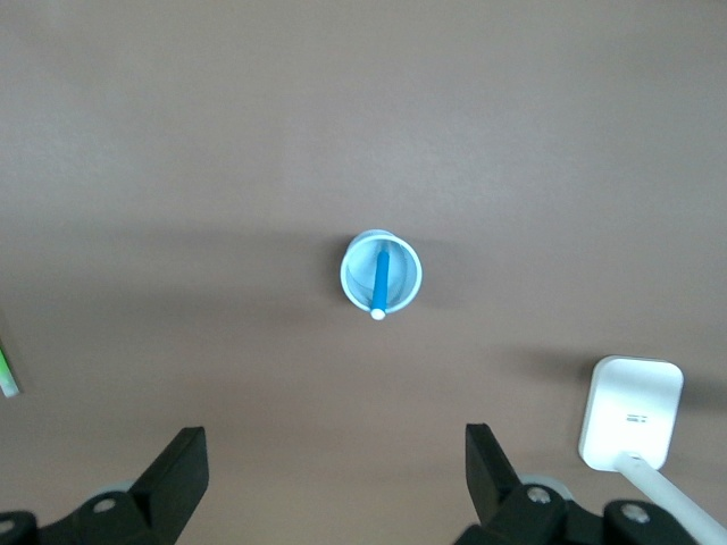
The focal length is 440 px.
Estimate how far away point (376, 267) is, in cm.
57.5
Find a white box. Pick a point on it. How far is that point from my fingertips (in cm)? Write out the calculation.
Where the fingertips would meet: at (337, 434), depth ≈ 16.4 cm
White box: at (632, 410), depth ≈ 60.2 cm
Forward = object depth - fingertip depth = 60.2 - 16.4 = 43.8 cm
Right of the fingertips ≈ 37.8 cm
Down from the fingertips ≈ 12.9 cm
Straight-line distance = √(forward² + right² + down²) = √(43.8² + 37.8² + 12.9²) = 59.3 cm
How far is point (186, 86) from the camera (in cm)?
54.3
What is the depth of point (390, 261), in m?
0.57
